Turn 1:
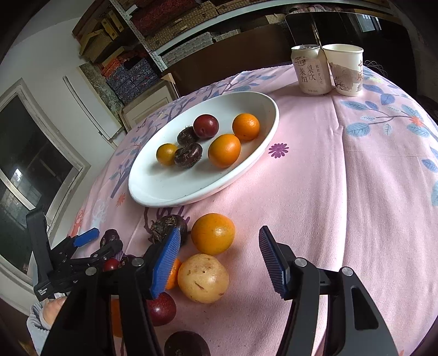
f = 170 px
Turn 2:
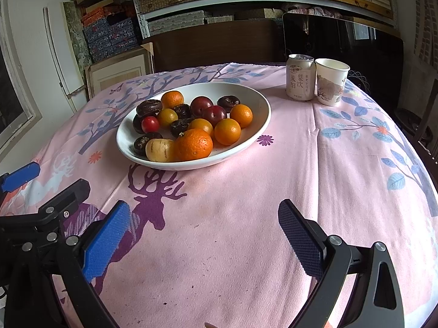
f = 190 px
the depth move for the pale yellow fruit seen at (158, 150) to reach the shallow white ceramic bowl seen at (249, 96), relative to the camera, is farther
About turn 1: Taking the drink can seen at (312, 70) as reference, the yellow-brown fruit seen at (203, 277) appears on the left side in the photo.
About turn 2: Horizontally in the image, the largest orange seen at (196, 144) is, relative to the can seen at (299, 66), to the left.
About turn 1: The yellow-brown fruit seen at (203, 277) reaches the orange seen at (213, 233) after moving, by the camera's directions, 0.6 centimeters to the right, 2.9 centimeters up and 2.1 centimeters forward.
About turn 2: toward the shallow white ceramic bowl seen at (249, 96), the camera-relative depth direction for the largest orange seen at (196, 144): farther
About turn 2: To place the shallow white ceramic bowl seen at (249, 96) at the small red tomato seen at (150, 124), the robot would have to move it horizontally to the left in the image.
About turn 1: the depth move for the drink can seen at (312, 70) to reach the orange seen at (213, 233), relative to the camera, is closer
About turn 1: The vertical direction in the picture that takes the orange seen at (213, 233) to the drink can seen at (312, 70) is up.
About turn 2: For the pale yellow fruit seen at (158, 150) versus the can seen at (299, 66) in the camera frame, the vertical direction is down.
